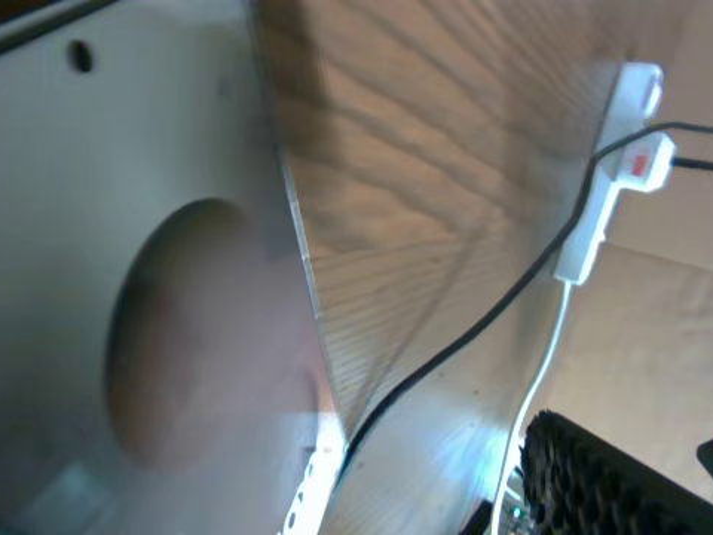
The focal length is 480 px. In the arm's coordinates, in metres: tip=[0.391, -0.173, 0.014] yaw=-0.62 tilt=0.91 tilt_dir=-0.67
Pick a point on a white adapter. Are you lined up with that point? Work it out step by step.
White adapter: pixel (633, 168)
Going straight down, the gripper lands at: (234, 388)
Gap right in the picture: about 0.432 m
Gap up in the picture: about -0.043 m (measured parallel to the ground, though from here the point appears above the landing spot)
Picture right, in the arm's axes = (cos(yaw), sin(yaw)) = (cos(-0.62), sin(-0.62)) = (0.814, -0.581)
Picture up, in the arm's axes = (-sin(yaw), cos(yaw)) = (0.581, 0.814)
Move = gap right * picture right + gap up * picture up = 0.432 * (0.814, -0.581) + (-0.043) * (0.581, 0.814) = (0.327, -0.286) m
Target = tip + move = (0.391, -0.173) + (0.327, -0.286) = (0.718, -0.459) m
Distance to move = sqrt(0.327^2 + (-0.286)^2) = 0.434 m
Lined up (within 0.02 m)? 0.434 >= 0.02, so no
